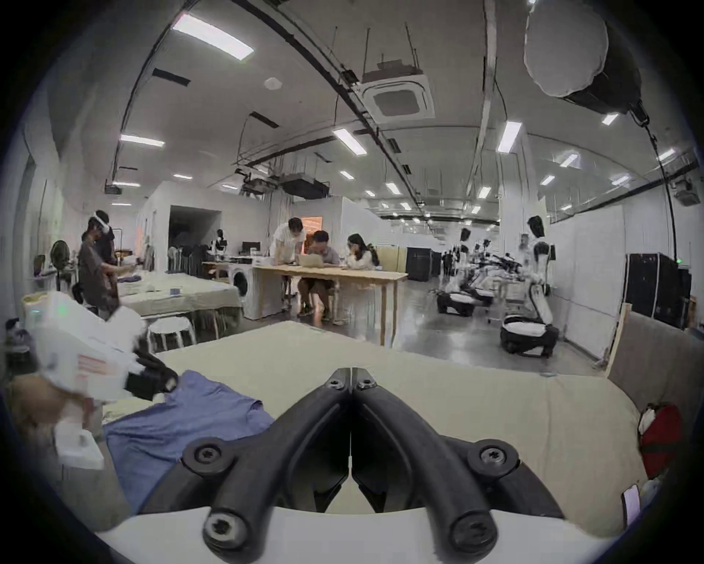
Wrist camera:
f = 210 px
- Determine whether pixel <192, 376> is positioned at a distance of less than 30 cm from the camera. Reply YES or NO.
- NO.
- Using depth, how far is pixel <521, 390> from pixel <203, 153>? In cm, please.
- Just about 879.3 cm.
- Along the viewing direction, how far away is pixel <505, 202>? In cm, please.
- 437.6 cm or so.
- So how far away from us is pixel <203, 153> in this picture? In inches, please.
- 198.3 in.
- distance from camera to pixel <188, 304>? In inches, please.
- The depth is 55.2 in.
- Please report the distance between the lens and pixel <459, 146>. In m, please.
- Close to 5.279 m.
